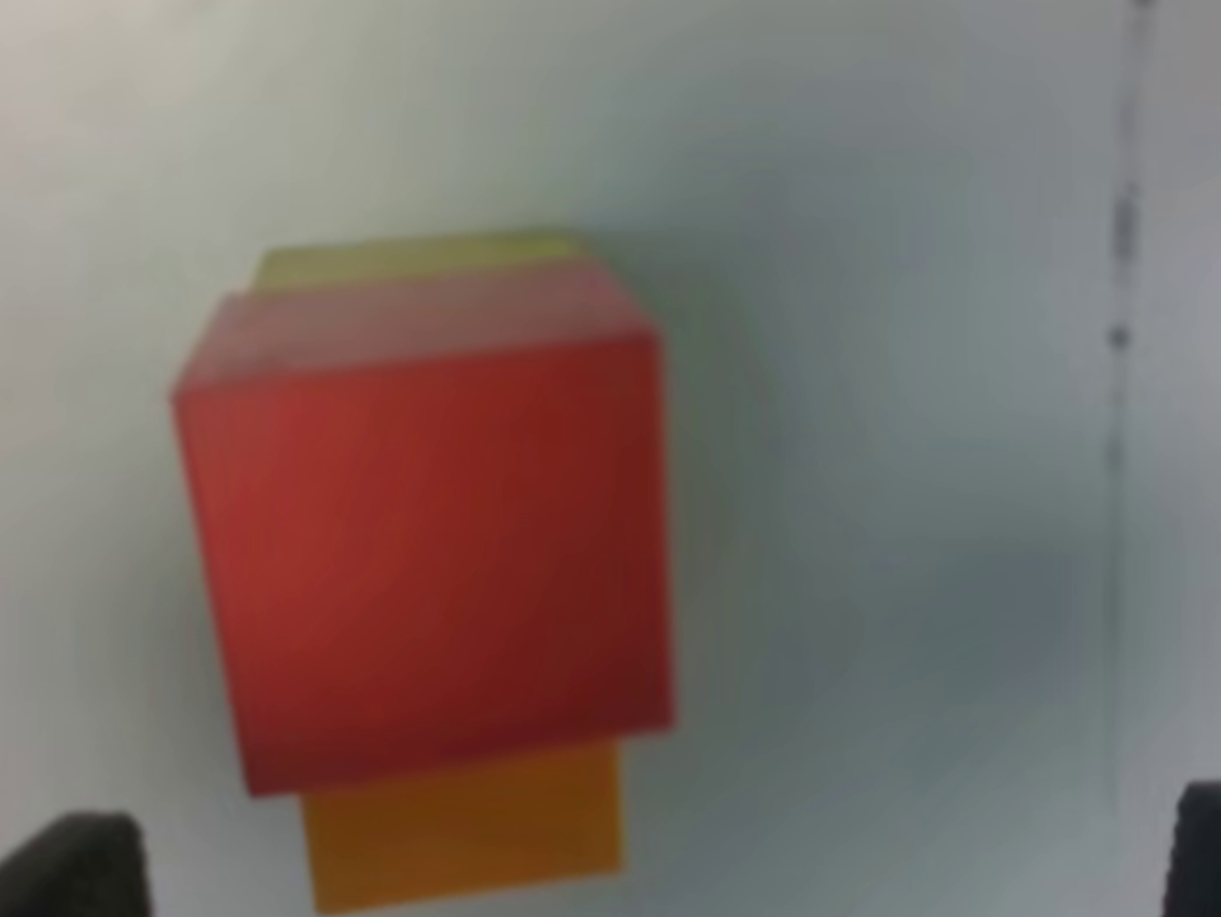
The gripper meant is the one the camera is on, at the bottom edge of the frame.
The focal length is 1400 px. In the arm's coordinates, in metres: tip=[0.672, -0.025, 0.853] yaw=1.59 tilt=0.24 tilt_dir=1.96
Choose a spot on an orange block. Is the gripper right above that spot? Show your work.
Orange block: pixel (529, 819)
Going straight down, the gripper lands at: (569, 742)
Offset right in the image: about 0.000 m
Offset up in the image: about -0.021 m
Image right, in the arm's axes = (cos(yaw), sin(yaw)) = (cos(1.59), sin(1.59)) = (-0.019, 1.000)
Image up, in the arm's axes = (-sin(yaw), cos(yaw)) = (-1.000, -0.019)
Move = offset right * image right + offset up * image up = 0.000 * (-0.019, 1.000) + (-0.021) * (-1.000, -0.019) = (0.021, 0.000) m
Goal = tip + move = (0.672, -0.025) + (0.021, 0.000) = (0.693, -0.025) m
Distance to move = sqrt(0.021^2 + 0.000^2) = 0.021 m
Lined up (within 0.02 m)? 0.021 >= 0.02, so no
